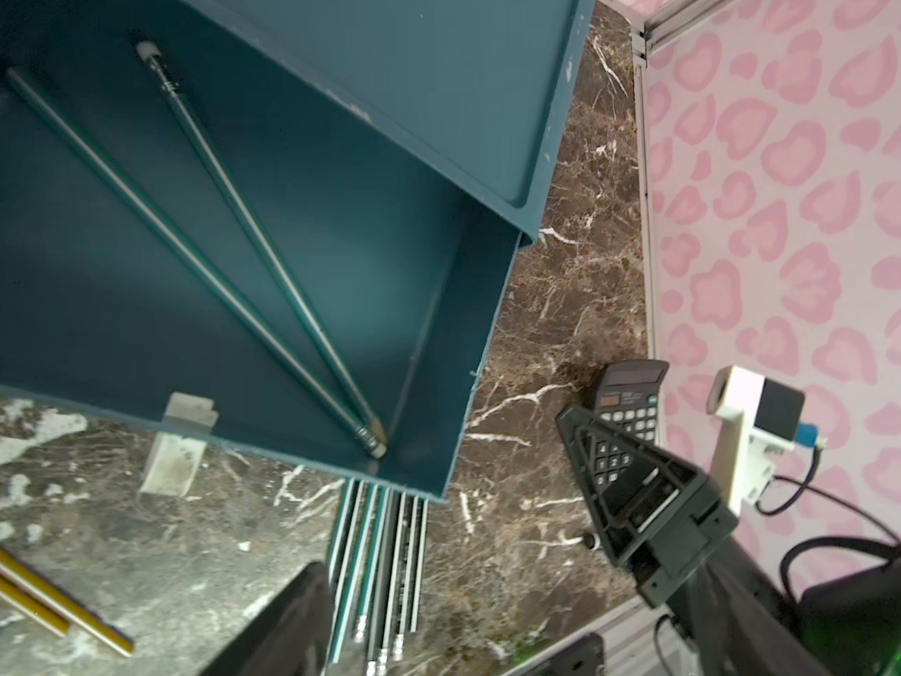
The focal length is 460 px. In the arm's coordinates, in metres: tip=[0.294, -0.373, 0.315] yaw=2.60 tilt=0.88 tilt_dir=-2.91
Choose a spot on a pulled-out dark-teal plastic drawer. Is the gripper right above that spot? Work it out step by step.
Pulled-out dark-teal plastic drawer: pixel (33, 294)
Where the gripper would land: (232, 439)
Error right in the picture: about -0.089 m
Error up in the picture: about 0.068 m
Picture right, in the arm's axes = (cos(yaw), sin(yaw)) = (cos(2.60), sin(2.60)) = (-0.857, 0.516)
Picture up, in the arm's axes = (-sin(yaw), cos(yaw)) = (-0.516, -0.857)
Move = error right * picture right + error up * picture up = -0.089 * (-0.857, 0.516) + 0.068 * (-0.516, -0.857) = (0.041, -0.104) m
Goal = tip + move = (0.294, -0.373) + (0.041, -0.104) = (0.335, -0.477) m
Length of the move = sqrt(0.041^2 + (-0.104)^2) = 0.112 m
Lined up (within 0.02 m)? 0.112 >= 0.02, so no
